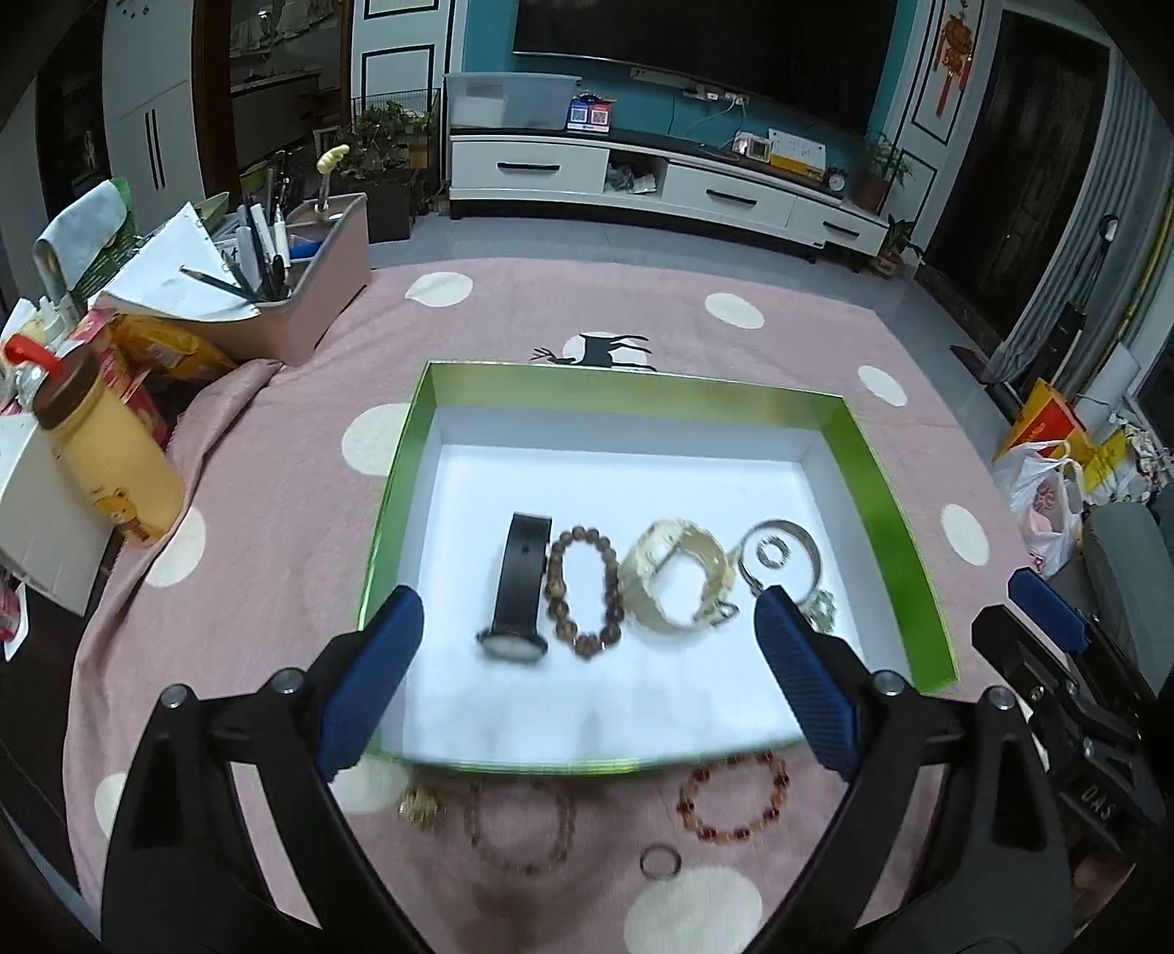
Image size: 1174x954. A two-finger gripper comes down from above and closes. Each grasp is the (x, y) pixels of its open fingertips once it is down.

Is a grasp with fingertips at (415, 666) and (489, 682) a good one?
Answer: No

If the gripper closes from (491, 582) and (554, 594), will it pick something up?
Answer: Yes

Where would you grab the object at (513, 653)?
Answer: [[483, 588], [564, 598]]

